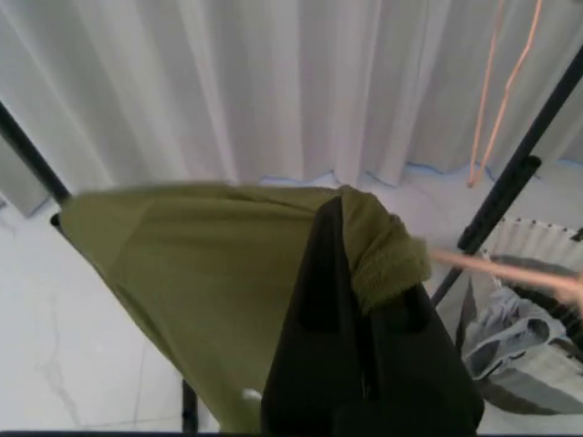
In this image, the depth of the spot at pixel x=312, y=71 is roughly 1.163 meters.
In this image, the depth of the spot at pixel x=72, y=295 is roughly 1.327 meters.
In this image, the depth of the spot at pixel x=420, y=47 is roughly 1.100 meters.
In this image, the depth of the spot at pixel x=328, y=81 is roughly 1.212 meters.
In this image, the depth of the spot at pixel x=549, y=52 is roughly 1.142 meters.
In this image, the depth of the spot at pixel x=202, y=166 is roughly 1.473 meters.
